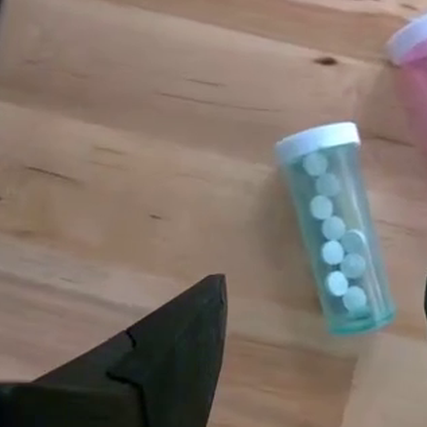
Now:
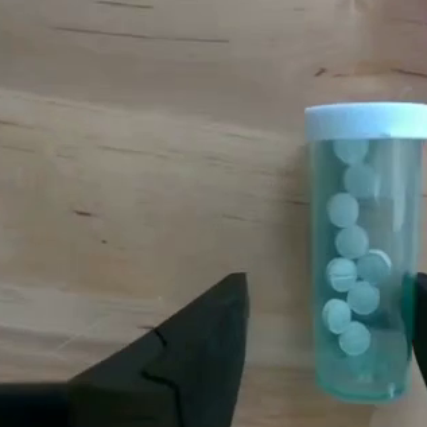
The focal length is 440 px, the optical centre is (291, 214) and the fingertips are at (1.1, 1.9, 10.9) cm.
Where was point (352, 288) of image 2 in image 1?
[343, 261]
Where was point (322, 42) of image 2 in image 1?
[332, 115]
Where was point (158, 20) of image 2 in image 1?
[225, 94]
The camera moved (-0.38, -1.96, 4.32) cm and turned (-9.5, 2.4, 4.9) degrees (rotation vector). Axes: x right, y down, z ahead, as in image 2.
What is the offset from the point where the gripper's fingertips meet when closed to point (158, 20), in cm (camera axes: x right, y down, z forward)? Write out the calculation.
Same point in image 1: (225, 94)
Lens distortion: small
With the camera's turn undone = (225, 94) rotated by (9.5, -2.4, -4.9) degrees = (187, 17)
Disparity in x = 187 − 158 = 29 px
Pixels from centre = 187 − 291 = -104 px
Depth = (focal length × move right − pixels from centre × move ahead) / disparity = (440 × (-0.38) − (-104) × 4.32) / 29 = (-167.2 − (-449.28)) / 29 = 282.08 / 29 = 9.7 cm
Right of the camera = (x − centre x) × depth / focal length = (158 − 291) × 9.7 / 440 = -2.9 cm
Down from the camera = (y − centre y) × depth / focal length = (20 − 214) × 9.7 / 440 = -4.3 cm
From the fingertips = (right, down, depth) − fingertips = (-2.9, -4.3, 9.7) − (1.1, 1.9, 10.9) = (-4.0, -6.2, -1.2) cm
Would the fingertips close on that exact spot? no
